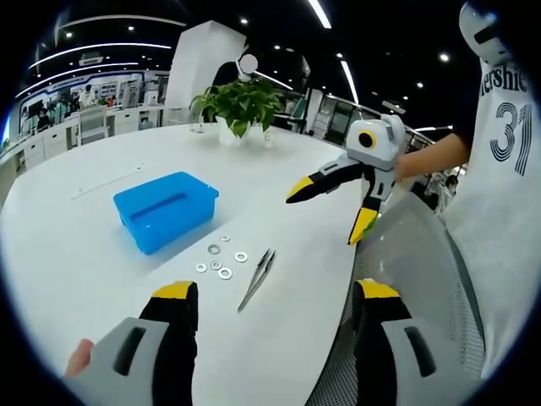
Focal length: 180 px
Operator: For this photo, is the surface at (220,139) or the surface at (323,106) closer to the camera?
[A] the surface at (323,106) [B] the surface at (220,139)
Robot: B
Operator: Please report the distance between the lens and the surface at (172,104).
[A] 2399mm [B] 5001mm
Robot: A
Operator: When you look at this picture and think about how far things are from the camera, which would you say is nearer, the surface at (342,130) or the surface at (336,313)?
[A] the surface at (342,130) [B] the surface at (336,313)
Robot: B
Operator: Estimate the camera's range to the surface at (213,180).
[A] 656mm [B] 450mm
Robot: B
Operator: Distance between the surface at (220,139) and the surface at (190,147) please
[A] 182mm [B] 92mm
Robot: A
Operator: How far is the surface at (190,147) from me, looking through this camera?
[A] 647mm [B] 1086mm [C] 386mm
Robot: A
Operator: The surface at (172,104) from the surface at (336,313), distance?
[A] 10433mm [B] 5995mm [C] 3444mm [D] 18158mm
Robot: C
